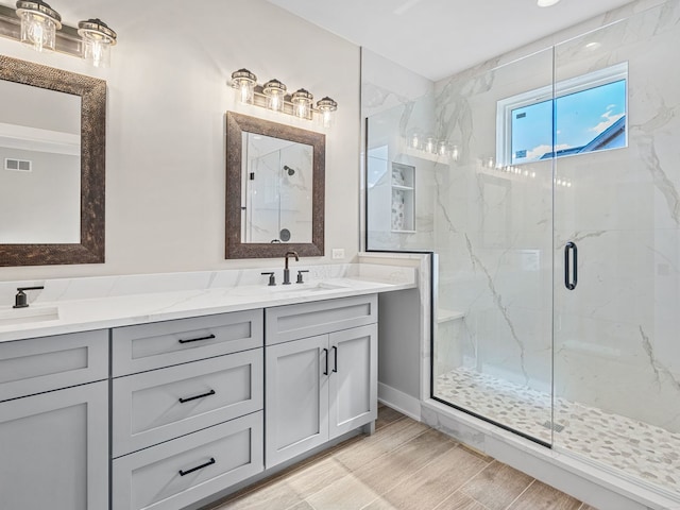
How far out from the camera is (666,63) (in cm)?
207

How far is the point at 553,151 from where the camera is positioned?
2.34 m

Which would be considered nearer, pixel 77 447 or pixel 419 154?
pixel 77 447

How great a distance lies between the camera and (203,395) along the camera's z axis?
149 centimetres

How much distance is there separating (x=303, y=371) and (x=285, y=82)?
1859mm

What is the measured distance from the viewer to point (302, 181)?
2.49 metres

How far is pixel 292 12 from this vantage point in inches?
95.0

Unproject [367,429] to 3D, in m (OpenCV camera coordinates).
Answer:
(0.17, 1.07, 2.20)

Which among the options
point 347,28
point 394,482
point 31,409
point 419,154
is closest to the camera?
point 31,409

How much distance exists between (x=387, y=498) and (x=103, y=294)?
166cm

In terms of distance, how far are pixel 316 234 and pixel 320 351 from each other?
95 cm

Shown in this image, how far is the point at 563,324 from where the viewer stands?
7.76 ft

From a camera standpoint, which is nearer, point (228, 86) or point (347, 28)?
point (228, 86)

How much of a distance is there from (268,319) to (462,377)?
166cm

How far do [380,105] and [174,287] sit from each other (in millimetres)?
2165

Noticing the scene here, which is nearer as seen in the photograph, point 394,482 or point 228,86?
point 394,482

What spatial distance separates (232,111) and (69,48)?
0.79 meters

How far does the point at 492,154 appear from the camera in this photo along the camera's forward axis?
2764mm

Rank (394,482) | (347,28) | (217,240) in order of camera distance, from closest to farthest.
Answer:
(394,482) < (217,240) < (347,28)

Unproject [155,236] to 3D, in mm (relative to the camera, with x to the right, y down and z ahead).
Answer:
(-978, -99, 1899)

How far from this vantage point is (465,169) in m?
2.86

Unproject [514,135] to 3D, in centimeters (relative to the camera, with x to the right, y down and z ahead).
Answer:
(132, -90, 270)

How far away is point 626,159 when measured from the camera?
2.18 metres
